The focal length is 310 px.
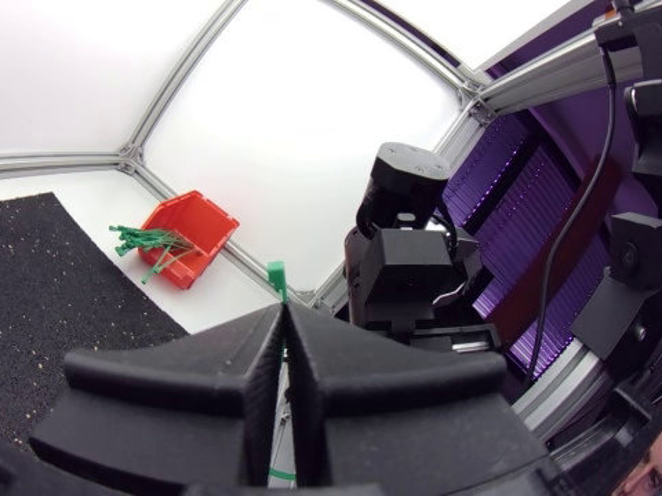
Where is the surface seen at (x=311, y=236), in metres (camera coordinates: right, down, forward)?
(-0.053, -0.031, 0.837)

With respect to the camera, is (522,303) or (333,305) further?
(522,303)

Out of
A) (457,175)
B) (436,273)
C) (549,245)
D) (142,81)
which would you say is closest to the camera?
(436,273)

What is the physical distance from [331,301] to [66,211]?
2.212ft

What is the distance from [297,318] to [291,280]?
2.610 feet

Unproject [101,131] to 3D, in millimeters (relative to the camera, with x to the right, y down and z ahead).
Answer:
(-589, -300, 610)

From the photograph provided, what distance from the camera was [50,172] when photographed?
0.476m

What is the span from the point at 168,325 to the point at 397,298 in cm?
41.8

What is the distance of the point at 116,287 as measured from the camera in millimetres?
424

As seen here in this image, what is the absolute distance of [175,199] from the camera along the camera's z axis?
58.7 cm

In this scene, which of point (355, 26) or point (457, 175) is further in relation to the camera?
point (457, 175)

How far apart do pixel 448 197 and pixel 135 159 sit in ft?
7.554

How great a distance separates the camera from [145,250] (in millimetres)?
451

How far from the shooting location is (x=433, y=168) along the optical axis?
0.206m

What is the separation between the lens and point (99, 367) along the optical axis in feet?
0.116

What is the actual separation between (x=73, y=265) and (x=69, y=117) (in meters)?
0.382

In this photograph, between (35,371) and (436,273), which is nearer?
(436,273)

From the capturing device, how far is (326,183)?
2.624 feet

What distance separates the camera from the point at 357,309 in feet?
0.697

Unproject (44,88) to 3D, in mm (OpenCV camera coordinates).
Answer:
(-548, -308, 355)

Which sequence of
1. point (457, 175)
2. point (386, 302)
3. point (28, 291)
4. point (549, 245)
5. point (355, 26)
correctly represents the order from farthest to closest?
point (457, 175)
point (549, 245)
point (355, 26)
point (28, 291)
point (386, 302)

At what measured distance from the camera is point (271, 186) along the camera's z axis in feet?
2.644

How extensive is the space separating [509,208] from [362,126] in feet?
7.202
